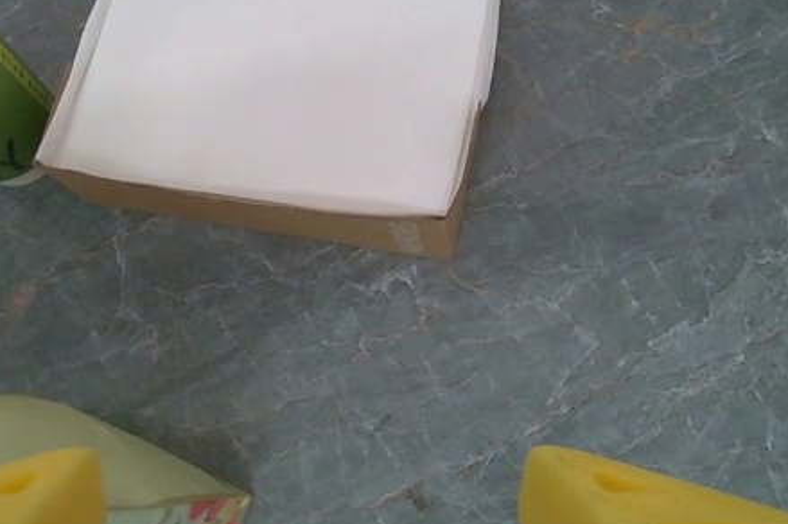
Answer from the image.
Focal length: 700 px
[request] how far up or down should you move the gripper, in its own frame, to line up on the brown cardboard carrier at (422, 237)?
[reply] 7.5 cm down
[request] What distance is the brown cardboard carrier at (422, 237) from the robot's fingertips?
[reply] 22.9 cm
